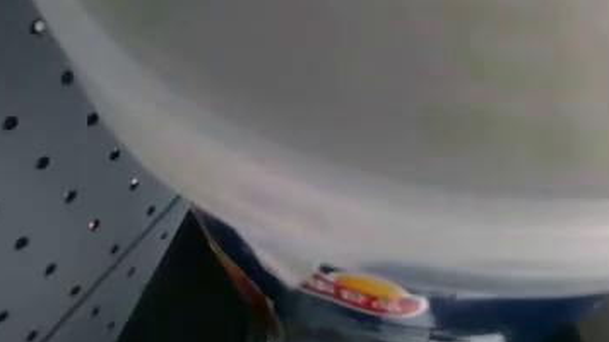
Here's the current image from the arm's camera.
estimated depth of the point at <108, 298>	11 in
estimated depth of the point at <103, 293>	11 in
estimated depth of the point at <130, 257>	11 in
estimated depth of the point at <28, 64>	7 in
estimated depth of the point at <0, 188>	8 in
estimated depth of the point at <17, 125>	8 in
